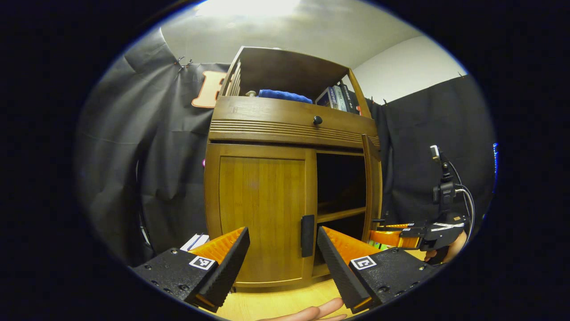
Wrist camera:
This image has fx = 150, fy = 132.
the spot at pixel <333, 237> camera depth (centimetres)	12
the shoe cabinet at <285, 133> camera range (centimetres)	35
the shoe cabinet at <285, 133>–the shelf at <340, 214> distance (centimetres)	31
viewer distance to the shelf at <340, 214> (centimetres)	37
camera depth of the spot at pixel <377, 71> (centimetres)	121
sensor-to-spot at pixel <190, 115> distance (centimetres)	60
